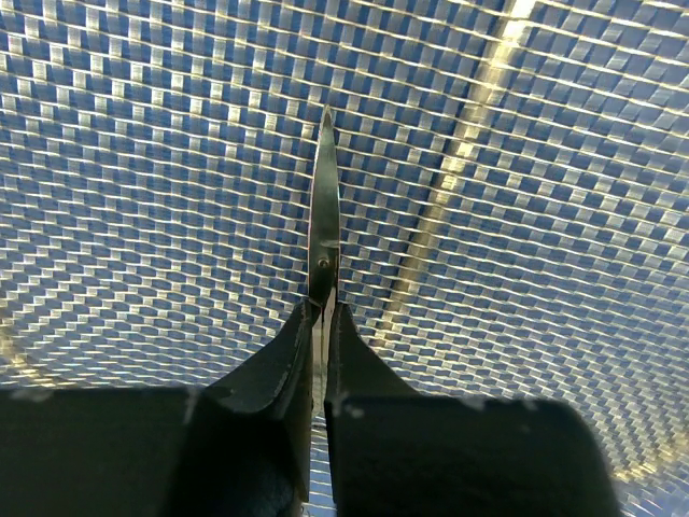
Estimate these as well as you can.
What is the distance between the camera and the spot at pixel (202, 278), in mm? 149
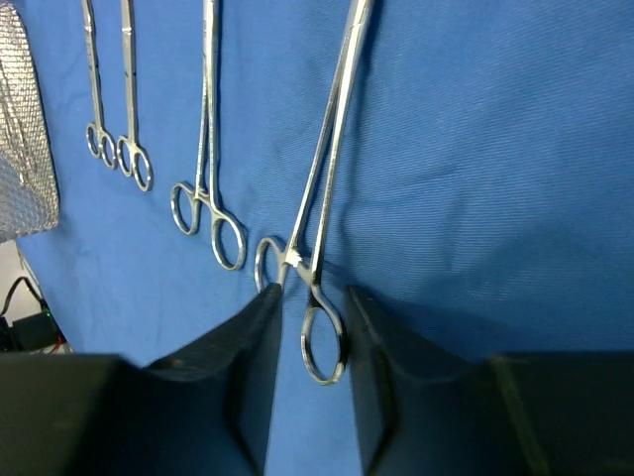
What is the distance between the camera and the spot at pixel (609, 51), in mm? 76
